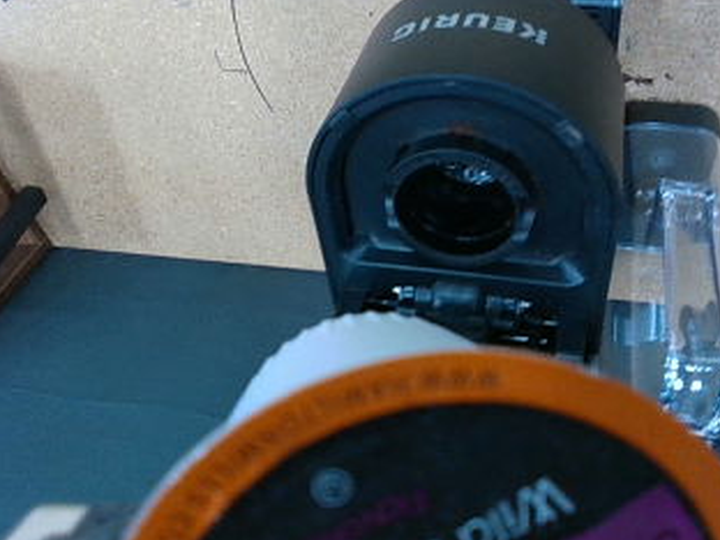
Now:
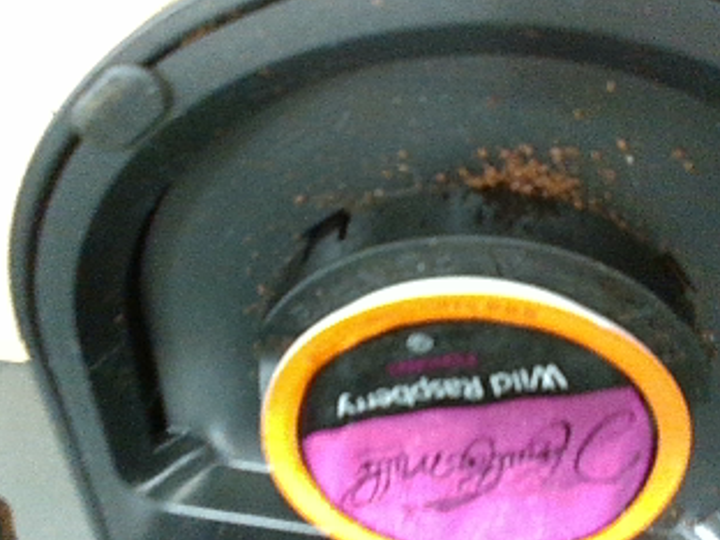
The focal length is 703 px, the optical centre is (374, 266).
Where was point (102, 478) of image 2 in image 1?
[332, 250]
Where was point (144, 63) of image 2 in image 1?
[347, 109]
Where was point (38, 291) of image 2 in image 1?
[314, 177]
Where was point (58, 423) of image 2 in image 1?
[318, 227]
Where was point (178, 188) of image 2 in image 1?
[355, 140]
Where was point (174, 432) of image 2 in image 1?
[356, 233]
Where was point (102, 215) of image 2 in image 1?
[334, 151]
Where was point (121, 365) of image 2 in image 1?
[338, 204]
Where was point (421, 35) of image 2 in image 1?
[417, 96]
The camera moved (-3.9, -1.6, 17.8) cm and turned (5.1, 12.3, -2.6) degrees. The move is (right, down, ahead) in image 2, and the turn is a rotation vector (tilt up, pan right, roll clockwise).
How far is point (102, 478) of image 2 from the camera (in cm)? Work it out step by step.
Same point in image 1: (332, 250)
Lens distortion: small
Corrected for the turn = (332, 250) rotated by (-5.1, -12.3, 2.6) degrees = (175, 308)
Disparity in y = 308 − 478 = -170 px
Pixels from centre = 308 − 266 = 42 px
Depth = (focal length × move down − pixels from centre × move ahead) ÷ disparity = (703 × (-1.6) − 42 × 17.8) ÷ (-170) = (-1124.8 − 747.6) ÷ (-170) = -1872.4 ÷ (-170) = 11.0 cm
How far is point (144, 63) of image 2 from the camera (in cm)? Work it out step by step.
Same point in image 1: (347, 109)
Lens distortion: small
Corrected for the turn = (347, 109) rotated by (-5.1, -12.3, 2.6) degrees = (200, 165)
Disparity in y = 165 − 63 = 102 px
Pixels from centre = 165 − 266 = -101 px
Depth = (focal length × move down − pixels from centre × move ahead) ÷ disparity = (703 × (-1.6) − (-101) × 17.8) ÷ 102 = (-1124.8 − (-1797.8)) ÷ 102 = 673 ÷ 102 = 6.6 cm
